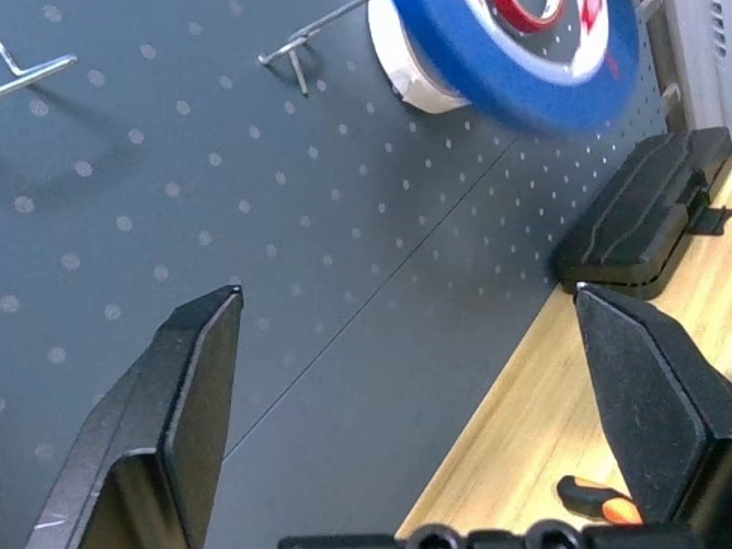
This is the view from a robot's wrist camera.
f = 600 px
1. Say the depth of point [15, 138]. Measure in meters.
Approx. 0.21 meters.
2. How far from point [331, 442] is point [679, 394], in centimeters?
Approx. 25 centimeters.
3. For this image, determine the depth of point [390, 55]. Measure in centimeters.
Approx. 33 centimeters.
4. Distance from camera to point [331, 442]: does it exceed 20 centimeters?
Yep.
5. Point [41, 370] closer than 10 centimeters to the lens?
Nope.
